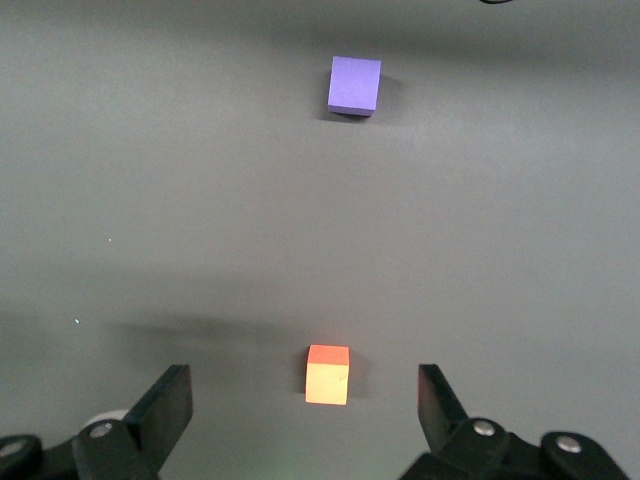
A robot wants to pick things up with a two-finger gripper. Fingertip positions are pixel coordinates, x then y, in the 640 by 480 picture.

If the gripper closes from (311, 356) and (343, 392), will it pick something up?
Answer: No

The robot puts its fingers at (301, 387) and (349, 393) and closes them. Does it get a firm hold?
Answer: Yes

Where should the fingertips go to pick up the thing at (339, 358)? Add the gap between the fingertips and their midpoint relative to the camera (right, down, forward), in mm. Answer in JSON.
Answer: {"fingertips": [[302, 370], [353, 374]], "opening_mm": 78, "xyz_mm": [8, 200, 589]}

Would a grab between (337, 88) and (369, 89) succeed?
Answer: No

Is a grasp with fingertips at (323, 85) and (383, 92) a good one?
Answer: Yes

